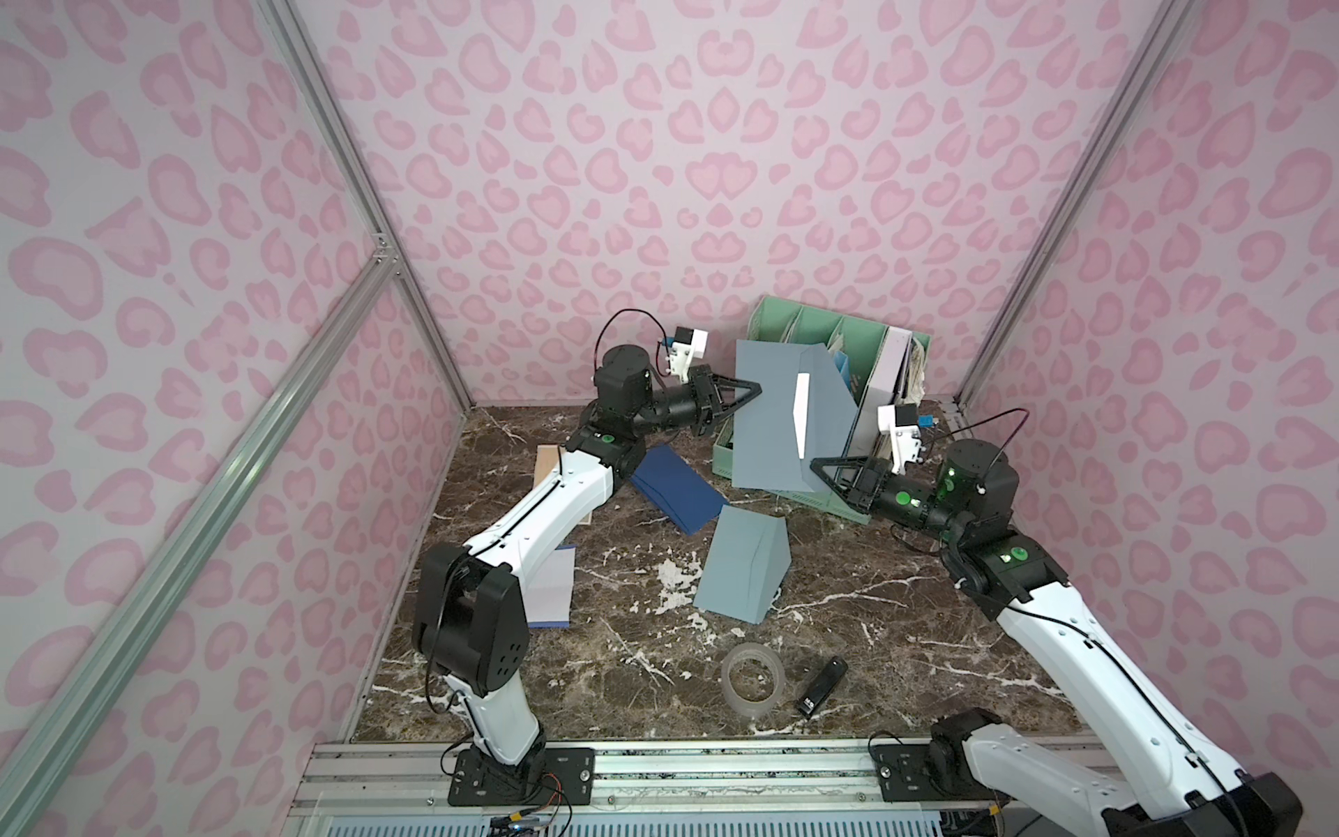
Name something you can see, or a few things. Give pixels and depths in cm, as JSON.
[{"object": "small black stapler", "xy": [821, 690], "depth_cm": 79.6}, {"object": "clear tape roll", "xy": [758, 650], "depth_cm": 82.7}]
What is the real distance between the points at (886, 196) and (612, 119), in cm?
48.5
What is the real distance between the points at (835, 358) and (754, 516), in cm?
34.1
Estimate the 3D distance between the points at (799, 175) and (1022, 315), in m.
0.550
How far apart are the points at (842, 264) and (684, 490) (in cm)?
54.6
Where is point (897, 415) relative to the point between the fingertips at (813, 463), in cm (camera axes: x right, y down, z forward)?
9.4, -6.1, -4.7
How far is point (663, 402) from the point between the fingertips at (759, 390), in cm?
14.2
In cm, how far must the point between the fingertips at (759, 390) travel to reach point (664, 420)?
14.5
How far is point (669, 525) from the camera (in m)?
1.022
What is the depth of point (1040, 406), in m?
1.026
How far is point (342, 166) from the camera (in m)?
0.828
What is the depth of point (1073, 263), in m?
0.927
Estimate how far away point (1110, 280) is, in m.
0.851
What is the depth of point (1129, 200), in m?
0.817
